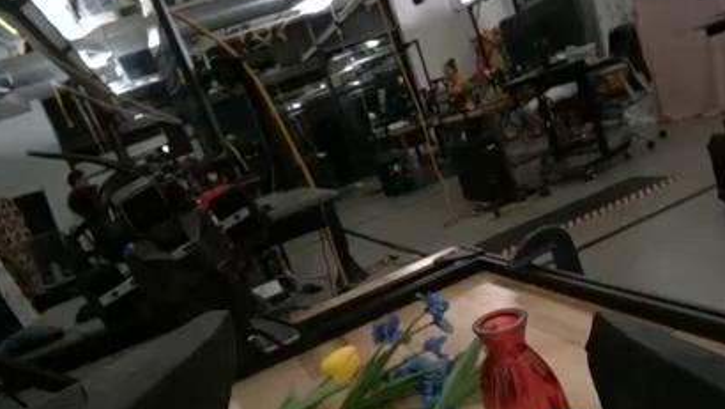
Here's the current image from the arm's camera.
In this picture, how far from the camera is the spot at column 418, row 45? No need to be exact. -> 581 centimeters
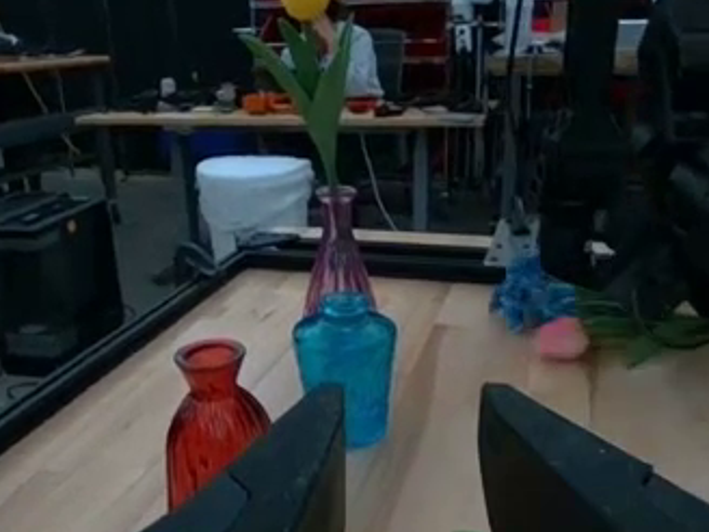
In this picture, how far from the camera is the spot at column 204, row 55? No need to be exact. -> 467 centimeters
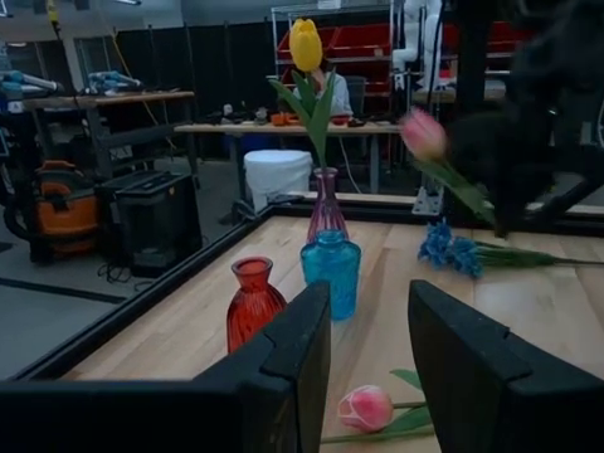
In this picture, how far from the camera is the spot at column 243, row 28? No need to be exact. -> 466 centimeters
